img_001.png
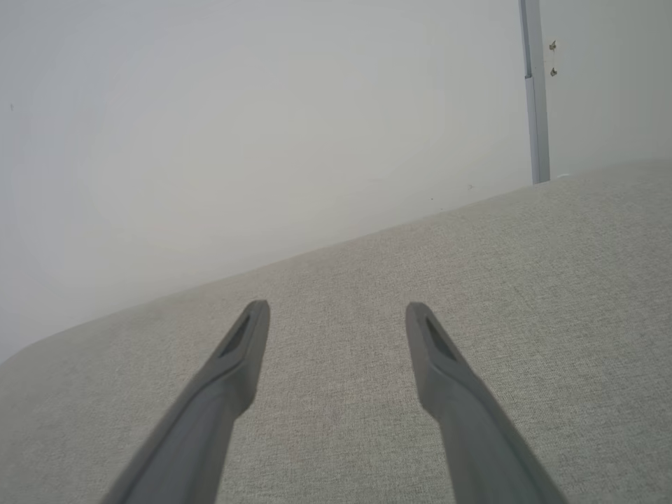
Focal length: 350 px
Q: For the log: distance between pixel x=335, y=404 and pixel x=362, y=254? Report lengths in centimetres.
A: 18.9
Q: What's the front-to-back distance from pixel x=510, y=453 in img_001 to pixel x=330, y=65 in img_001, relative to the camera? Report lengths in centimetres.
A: 43.4
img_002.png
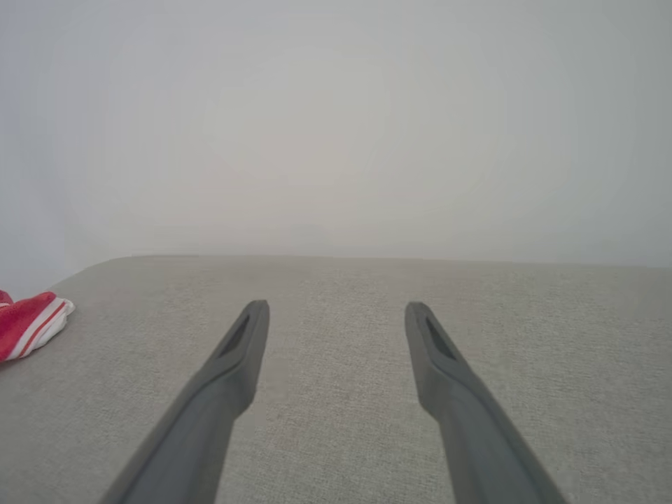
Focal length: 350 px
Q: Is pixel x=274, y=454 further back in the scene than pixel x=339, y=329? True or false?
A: false
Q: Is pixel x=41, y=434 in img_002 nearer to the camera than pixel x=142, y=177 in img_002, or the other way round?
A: pixel x=41, y=434 in img_002
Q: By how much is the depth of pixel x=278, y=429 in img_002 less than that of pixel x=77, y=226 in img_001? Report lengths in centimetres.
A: 38.2
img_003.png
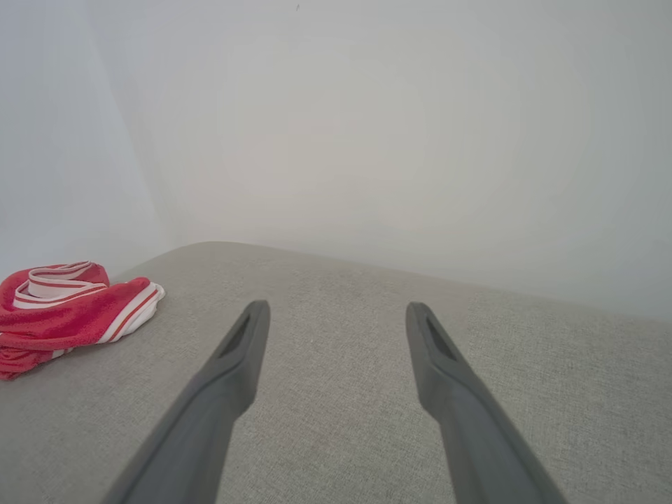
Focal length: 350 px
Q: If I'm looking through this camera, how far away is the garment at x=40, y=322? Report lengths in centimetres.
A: 32.4
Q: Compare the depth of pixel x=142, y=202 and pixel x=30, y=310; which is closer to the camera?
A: pixel x=30, y=310
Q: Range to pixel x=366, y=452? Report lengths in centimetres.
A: 21.8
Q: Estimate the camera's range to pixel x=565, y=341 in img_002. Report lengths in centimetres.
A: 26.4
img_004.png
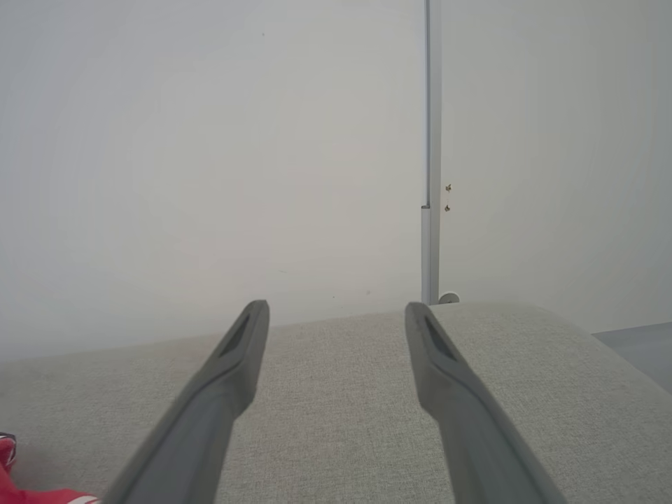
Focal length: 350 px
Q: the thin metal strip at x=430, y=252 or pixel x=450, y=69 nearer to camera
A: pixel x=450, y=69
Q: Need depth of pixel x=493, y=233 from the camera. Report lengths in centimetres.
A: 66.2
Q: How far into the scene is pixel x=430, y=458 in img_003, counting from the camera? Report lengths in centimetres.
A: 21.0
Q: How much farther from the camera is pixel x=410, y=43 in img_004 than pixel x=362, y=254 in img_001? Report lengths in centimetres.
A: 12.8
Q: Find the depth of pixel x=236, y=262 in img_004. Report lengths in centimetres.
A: 57.7
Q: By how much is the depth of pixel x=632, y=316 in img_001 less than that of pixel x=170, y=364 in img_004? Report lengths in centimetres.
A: 17.6
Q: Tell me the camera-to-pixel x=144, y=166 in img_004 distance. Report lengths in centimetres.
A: 50.6
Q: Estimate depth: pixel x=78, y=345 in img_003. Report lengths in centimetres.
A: 33.0
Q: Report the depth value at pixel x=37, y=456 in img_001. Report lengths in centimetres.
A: 28.5
